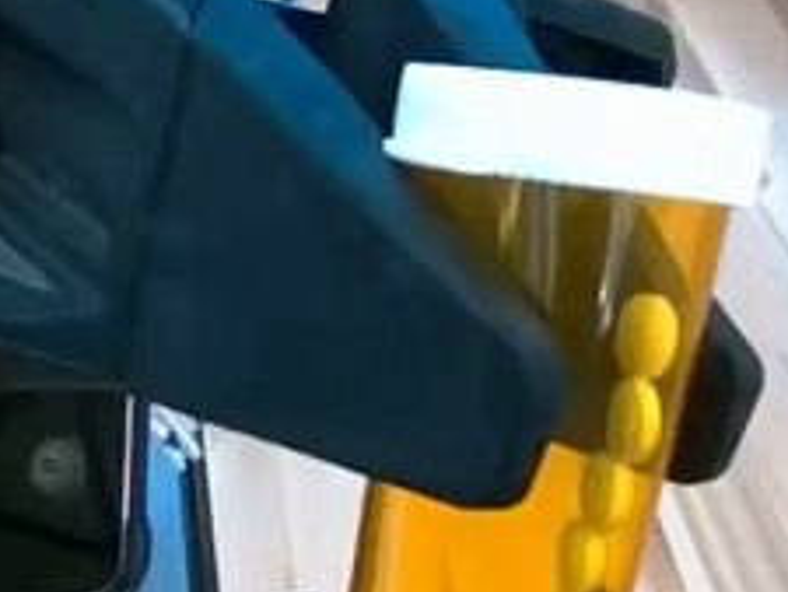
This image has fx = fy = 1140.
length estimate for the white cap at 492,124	1.1 inches
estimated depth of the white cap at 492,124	3.3 inches
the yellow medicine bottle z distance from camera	3.3 inches
